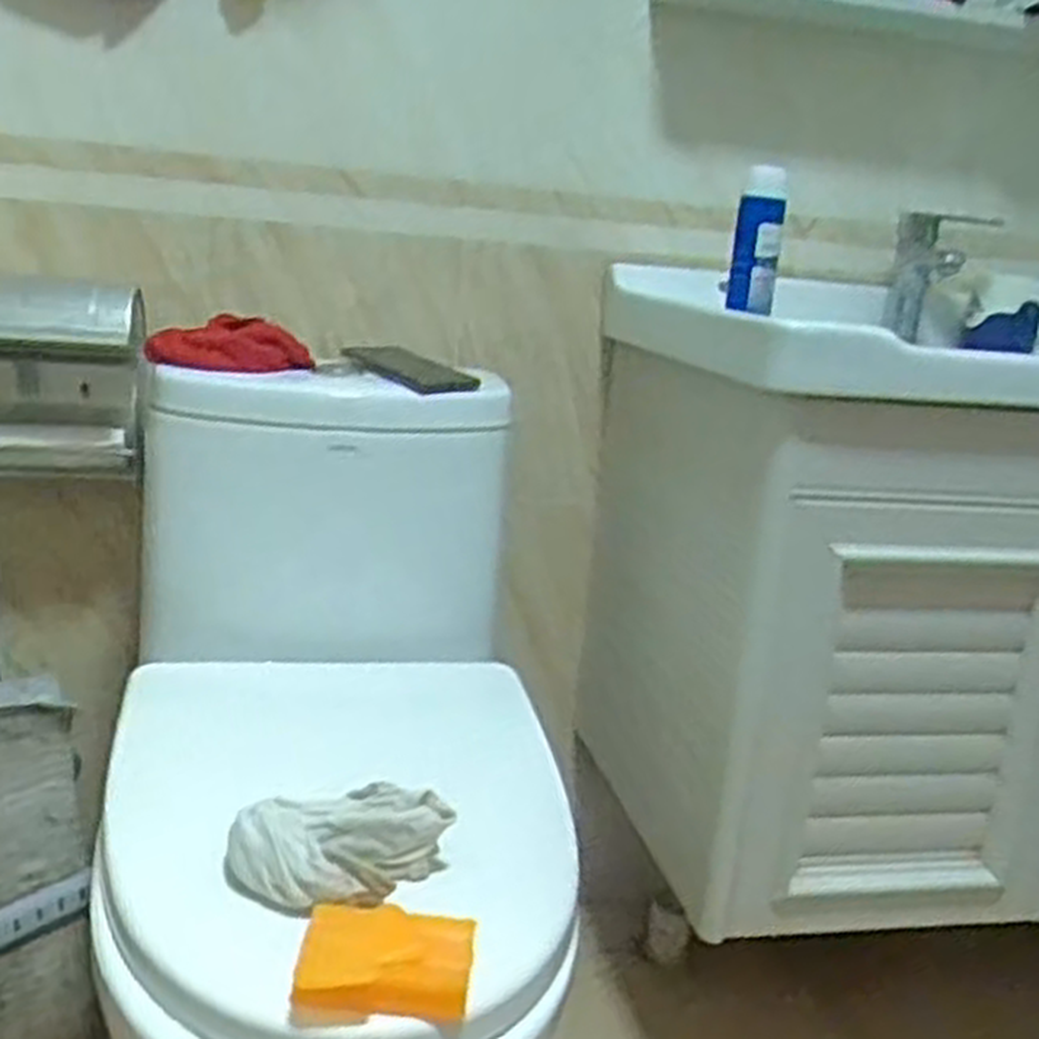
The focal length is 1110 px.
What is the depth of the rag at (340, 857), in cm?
75.0
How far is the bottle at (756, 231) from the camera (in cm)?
108.0
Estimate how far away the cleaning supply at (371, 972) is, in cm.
66.4
